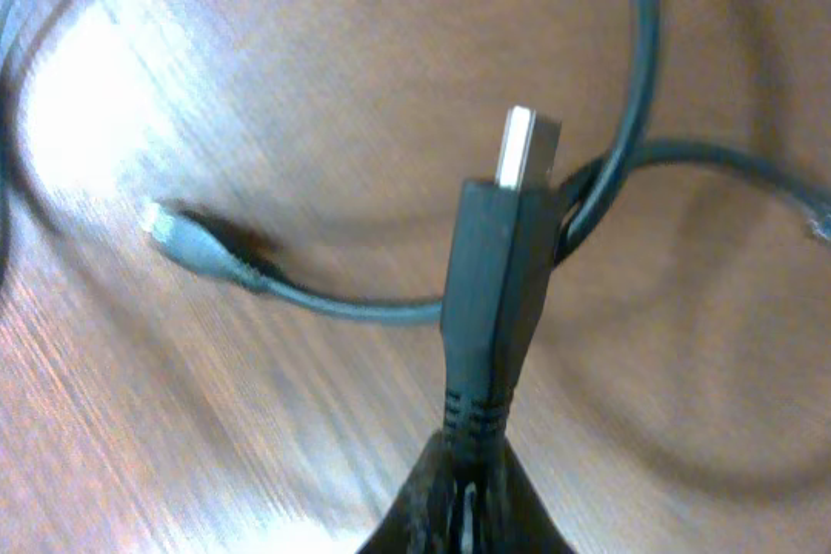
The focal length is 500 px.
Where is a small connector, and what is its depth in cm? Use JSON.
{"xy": [183, 240], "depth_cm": 14.9}
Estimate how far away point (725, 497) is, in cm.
13.9
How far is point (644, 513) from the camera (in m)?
0.14
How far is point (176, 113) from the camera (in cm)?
14.7
